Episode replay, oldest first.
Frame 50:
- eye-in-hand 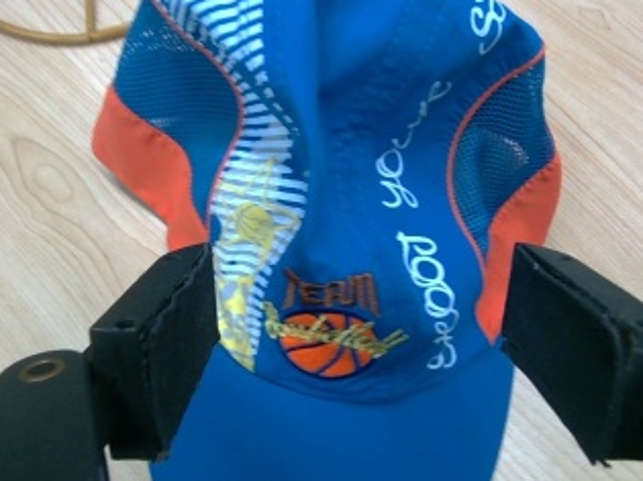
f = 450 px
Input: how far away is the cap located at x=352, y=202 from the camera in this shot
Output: 14.1cm.
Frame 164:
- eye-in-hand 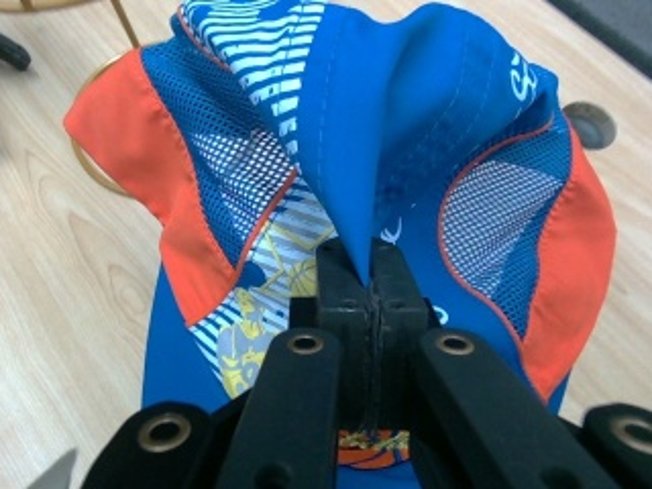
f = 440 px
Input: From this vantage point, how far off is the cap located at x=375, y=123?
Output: 9.9cm.
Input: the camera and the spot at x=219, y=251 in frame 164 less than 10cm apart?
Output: No.
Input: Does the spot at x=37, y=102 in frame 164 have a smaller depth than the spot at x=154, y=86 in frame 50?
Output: No.
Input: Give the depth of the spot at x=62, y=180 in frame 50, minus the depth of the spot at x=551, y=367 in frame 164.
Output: 6.1cm.
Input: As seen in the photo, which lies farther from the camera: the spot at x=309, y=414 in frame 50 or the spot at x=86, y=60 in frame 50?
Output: The spot at x=86, y=60 in frame 50.
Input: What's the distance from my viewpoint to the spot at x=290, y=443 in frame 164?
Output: 5.1cm.
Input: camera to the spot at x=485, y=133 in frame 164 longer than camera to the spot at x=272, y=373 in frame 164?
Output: Yes.
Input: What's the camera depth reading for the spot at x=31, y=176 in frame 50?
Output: 21.2cm.
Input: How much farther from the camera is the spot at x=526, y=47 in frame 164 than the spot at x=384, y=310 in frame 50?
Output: 27.7cm.
